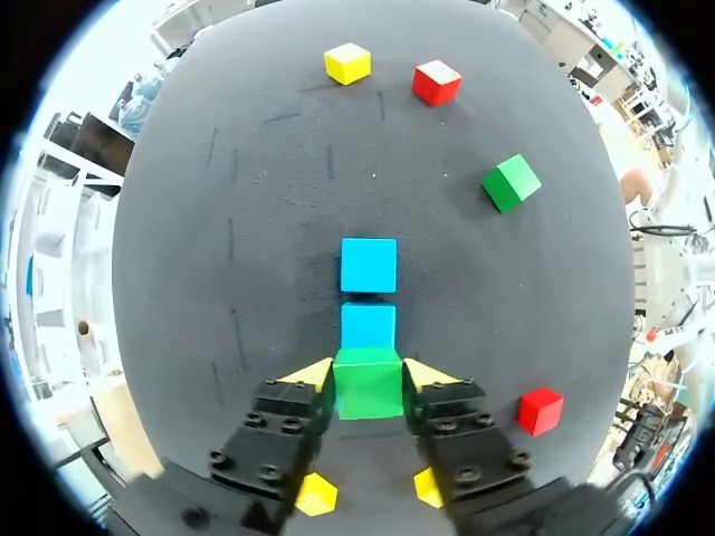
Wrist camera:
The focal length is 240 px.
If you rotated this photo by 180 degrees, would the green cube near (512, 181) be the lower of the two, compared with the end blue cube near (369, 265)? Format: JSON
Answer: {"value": "yes"}
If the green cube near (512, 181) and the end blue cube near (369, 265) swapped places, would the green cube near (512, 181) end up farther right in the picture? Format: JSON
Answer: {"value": "no"}
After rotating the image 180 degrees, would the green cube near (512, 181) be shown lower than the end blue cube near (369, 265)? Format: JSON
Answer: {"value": "yes"}
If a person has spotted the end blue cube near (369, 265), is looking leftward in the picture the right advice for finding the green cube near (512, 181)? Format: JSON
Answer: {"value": "no"}
